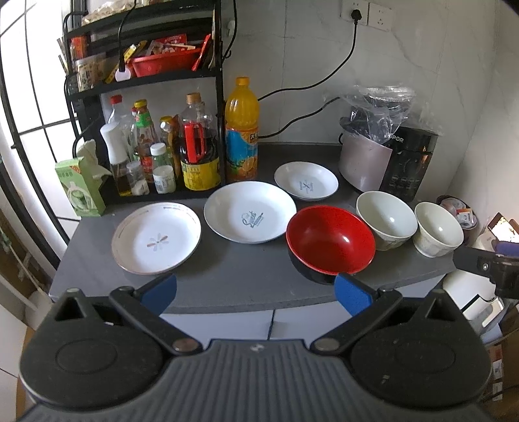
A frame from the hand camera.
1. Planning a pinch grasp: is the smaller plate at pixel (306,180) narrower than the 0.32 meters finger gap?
yes
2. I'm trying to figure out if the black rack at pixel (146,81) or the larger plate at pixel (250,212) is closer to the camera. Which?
Of the two, the black rack at pixel (146,81) and the larger plate at pixel (250,212), the one nearest the camera is the black rack.
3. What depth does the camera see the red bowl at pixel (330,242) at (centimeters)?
From where the picture was taken, the red bowl at pixel (330,242) is about 49.2 centimeters away.
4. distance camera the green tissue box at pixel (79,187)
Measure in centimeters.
The green tissue box at pixel (79,187) appears at a camera distance of 49.3 centimeters.
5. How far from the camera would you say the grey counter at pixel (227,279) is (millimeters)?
The grey counter at pixel (227,279) has a depth from the camera of 449 millimeters.
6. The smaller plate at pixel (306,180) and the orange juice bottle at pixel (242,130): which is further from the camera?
Of the smaller plate at pixel (306,180) and the orange juice bottle at pixel (242,130), the one with the larger depth is the smaller plate.
